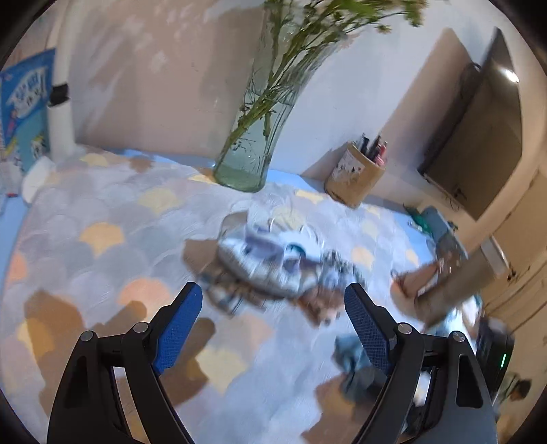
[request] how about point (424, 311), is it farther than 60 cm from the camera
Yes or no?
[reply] No
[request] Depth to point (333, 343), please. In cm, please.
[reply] 21.2 cm
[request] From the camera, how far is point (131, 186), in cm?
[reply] 24.0 cm
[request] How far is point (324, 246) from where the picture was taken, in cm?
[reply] 31.8 cm
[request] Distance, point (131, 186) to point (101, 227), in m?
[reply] 0.077 m
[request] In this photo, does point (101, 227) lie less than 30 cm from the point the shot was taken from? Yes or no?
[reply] Yes
